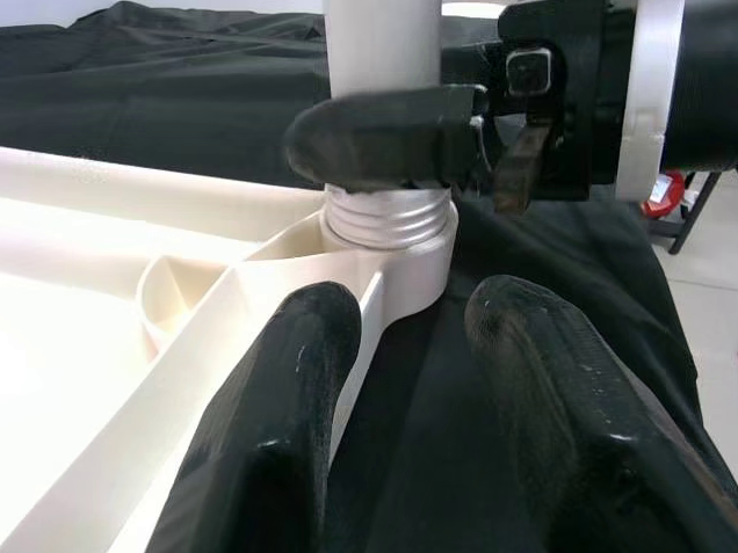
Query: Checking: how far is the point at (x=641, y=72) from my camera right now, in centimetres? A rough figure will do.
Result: approx. 11 centimetres
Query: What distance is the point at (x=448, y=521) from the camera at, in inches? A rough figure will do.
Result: approx. 5 inches
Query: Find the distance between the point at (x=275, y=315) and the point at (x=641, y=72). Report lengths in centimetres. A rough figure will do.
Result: approx. 10 centimetres
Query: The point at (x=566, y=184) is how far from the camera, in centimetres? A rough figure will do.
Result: approx. 14 centimetres
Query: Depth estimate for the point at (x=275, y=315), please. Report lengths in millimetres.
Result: approx. 84 millimetres
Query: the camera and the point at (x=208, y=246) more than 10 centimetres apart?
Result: yep
